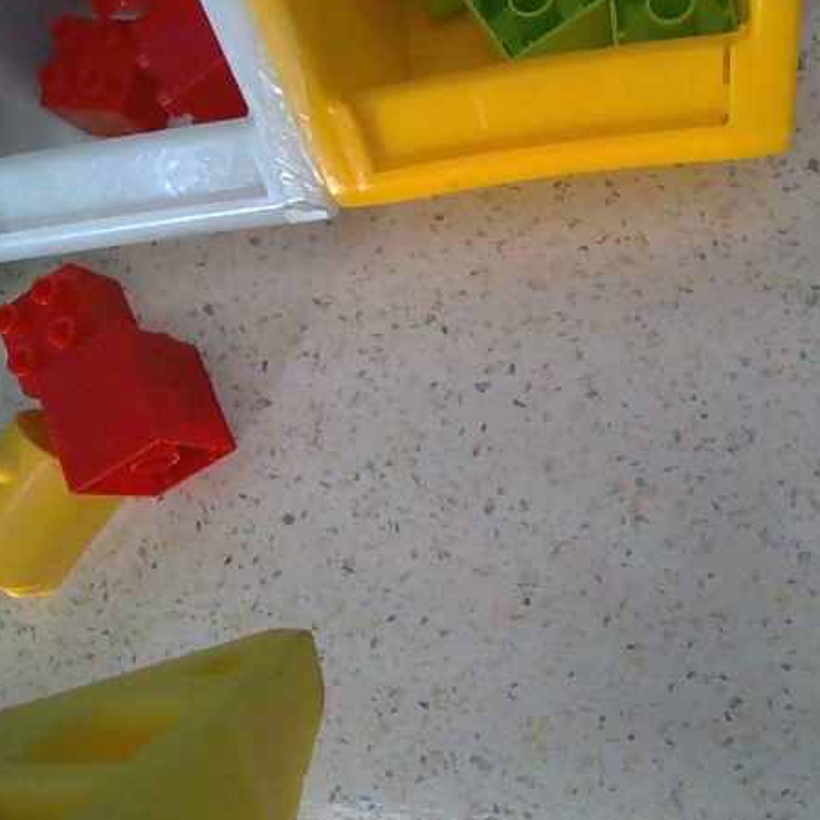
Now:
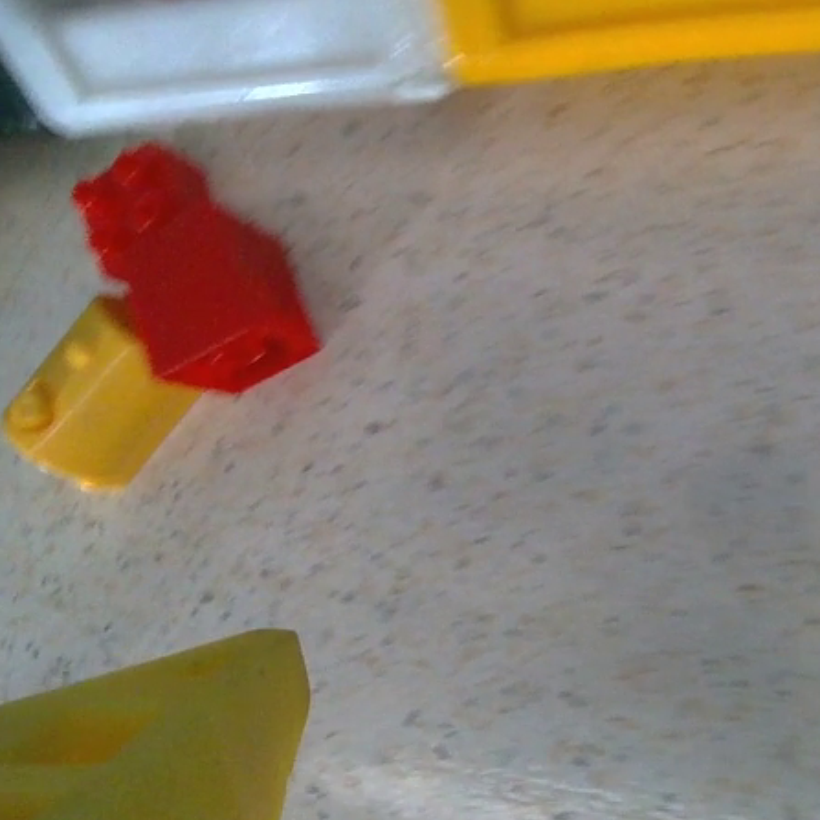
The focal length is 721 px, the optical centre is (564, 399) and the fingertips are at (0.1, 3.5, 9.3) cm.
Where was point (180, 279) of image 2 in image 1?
[94, 396]
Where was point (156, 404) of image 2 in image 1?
[78, 513]
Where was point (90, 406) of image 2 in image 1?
[13, 518]
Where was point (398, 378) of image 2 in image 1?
[309, 471]
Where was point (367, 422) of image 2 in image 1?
[282, 514]
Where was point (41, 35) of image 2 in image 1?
out of view
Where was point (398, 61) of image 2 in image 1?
[286, 189]
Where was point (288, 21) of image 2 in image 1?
[183, 160]
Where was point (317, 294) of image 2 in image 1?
[230, 396]
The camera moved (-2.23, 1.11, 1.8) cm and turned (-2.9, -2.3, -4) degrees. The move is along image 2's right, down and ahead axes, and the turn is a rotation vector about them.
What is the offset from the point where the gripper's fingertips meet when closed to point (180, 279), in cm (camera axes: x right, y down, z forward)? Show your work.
Same point in image 1: (94, 396)
Lens distortion: small
Corrected for the turn = (94, 396) rotated by (2.9, 2.3, 4) degrees = (136, 329)
Parallax in y = 329 - 279 = 50 px
Pixels from centre = 329 - 399 = -70 px
Depth = (focal length * move down - pixels from centre * move ahead) / parallax = (721 * 1.11 - (-70) * 1.8) / 50 = (800.31 - (-126)) / 50 = 926.31 / 50 = 18.5 cm
Right of the camera = (x - centre x) * depth / focal length = (180 - 564) * 18.5 / 721 = -9.9 cm
Down from the camera = (y - centre y) * depth / focal length = (279 - 399) * 18.5 / 721 = -3.1 cm
From the fingertips = (right, down, depth) - fingertips = (-9.9, -3.1, 18.5) - (0.1, 3.5, 9.3) = (-10.0, -6.6, 9.2) cm
If I closed now, would that point be between the fingertips? no
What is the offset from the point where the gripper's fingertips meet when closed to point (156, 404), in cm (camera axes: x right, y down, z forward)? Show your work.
Same point in image 1: (78, 513)
Lens distortion: small
Corrected for the turn = (78, 513) rotated by (2.9, 2.3, 4) degrees = (116, 441)
Parallax in x = 116 - 156 = -40 px
Pixels from centre = 116 - 564 = -448 px
Depth = (focal length * move right - pixels from centre * move ahead) / parallax = (721 * (-2.23) - (-448) * 1.8) / (-40) = (-1607.83 - (-806.4)) / (-40) = -801.43 / (-40) = 20.0 cm
Right of the camera = (x - centre x) * depth / focal length = (156 - 564) * 20.0 / 721 = -11.3 cm
Down from the camera = (y - centre y) * depth / focal length = (404 - 399) * 20.0 / 721 = 0.1 cm
From the fingertips = (right, down, depth) - fingertips = (-11.3, 0.1, 20.0) - (0.1, 3.5, 9.3) = (-11.4, -3.4, 10.7) cm
If I closed now, would that point be between the fingertips? no
